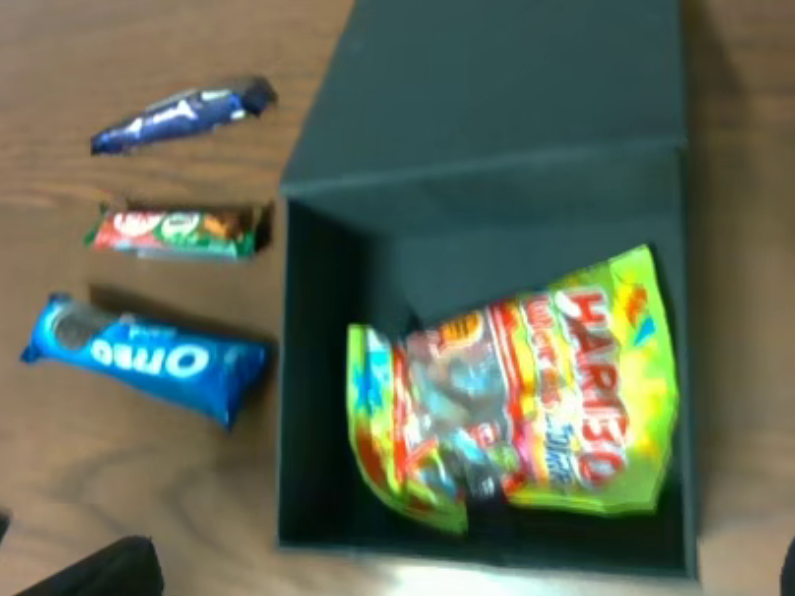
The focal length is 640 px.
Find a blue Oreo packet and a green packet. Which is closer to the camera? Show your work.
Blue Oreo packet: at (195, 370), depth: about 39.2 cm
Green packet: at (514, 406), depth: about 32.9 cm
Comparison: 32.9 < 39.2
Closer: green packet
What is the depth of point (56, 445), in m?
0.473
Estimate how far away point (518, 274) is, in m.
0.363
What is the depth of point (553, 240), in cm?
35.8
